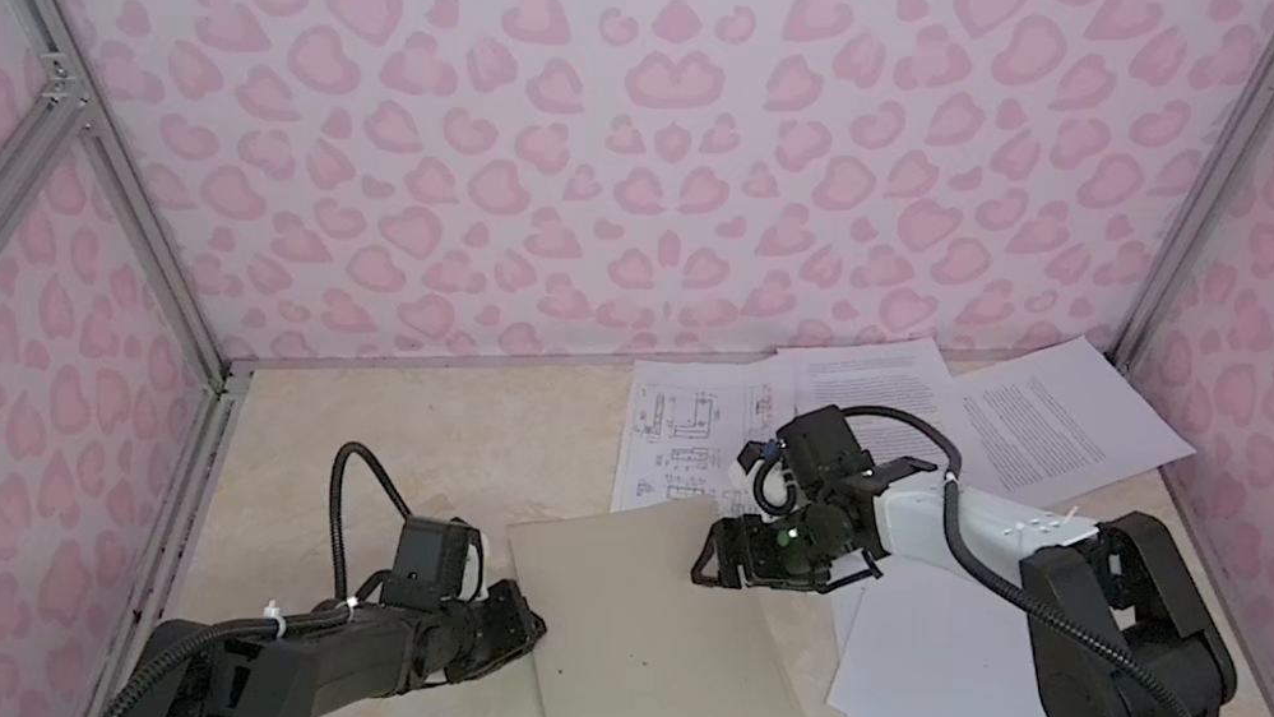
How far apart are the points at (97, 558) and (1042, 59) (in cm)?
111.9
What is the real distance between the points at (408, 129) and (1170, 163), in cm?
83.4
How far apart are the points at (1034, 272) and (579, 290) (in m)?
0.559
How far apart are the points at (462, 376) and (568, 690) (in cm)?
46.4
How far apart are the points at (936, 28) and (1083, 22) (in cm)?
14.2
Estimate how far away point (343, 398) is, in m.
1.203
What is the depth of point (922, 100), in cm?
100.2
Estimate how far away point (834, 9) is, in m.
0.934
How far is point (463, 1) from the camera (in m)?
0.926
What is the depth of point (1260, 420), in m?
1.025
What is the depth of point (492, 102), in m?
1.002
